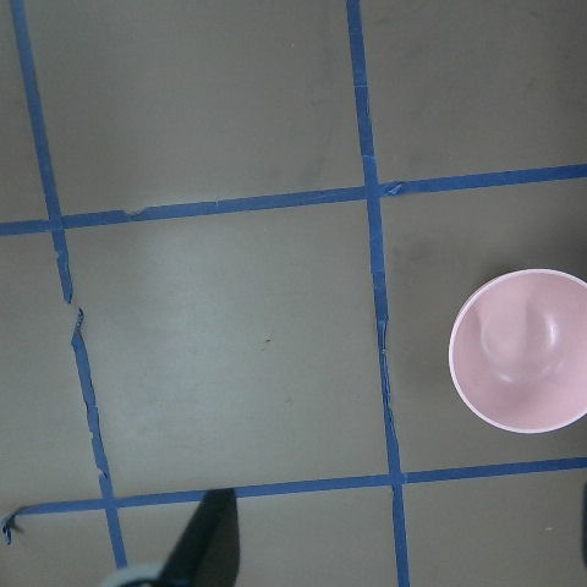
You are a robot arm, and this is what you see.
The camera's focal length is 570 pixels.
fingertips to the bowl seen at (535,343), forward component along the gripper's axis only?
29.2 cm

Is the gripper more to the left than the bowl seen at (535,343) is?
Yes

